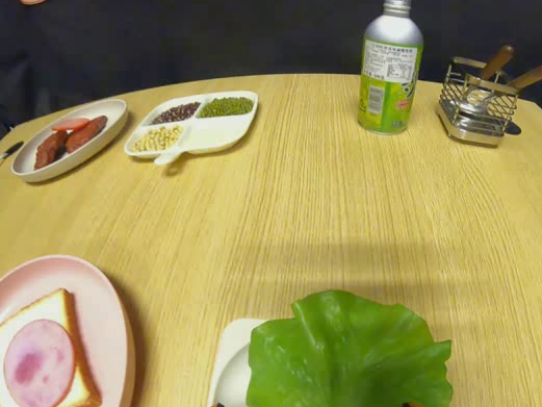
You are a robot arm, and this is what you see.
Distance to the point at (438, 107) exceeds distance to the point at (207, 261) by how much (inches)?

Relative to the point at (207, 261), the point at (438, 107) is further back by 5.5 inches.

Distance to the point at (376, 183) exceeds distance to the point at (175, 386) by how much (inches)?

Relative to the point at (175, 386), the point at (376, 183) is further back by 5.2 inches.

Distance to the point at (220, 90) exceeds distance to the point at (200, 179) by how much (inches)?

Relative to the point at (200, 179), the point at (220, 90) is further back by 7.8 inches.

